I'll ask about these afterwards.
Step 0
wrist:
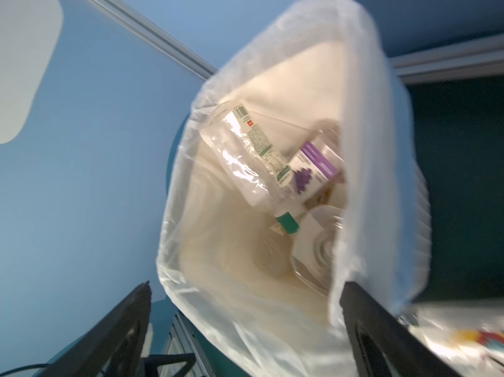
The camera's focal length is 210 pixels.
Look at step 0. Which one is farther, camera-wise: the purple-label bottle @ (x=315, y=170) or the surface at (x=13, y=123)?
The surface at (x=13, y=123)

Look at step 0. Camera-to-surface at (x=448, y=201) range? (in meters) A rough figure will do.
~0.31m

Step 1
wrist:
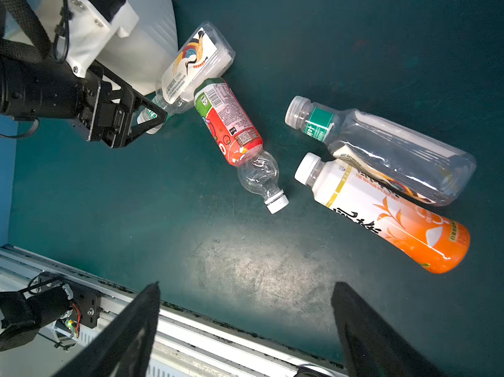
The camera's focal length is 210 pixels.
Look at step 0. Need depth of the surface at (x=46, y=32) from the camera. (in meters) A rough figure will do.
~0.39m

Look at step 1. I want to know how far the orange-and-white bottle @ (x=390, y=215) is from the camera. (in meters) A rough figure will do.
~0.25m

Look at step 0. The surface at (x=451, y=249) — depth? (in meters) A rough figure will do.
~0.30m

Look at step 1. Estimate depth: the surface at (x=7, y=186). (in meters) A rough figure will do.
~0.56m

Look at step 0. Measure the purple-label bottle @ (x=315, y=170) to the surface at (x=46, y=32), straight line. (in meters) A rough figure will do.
~0.58m

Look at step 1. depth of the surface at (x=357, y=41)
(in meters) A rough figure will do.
~0.31m

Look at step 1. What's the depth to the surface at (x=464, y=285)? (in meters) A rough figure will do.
~0.28m

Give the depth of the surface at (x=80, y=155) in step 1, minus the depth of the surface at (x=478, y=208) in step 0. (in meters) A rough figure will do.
0.16m

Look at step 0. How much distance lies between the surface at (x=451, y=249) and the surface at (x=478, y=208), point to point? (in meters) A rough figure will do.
~0.06m

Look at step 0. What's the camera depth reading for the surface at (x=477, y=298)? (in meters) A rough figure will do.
~0.27m

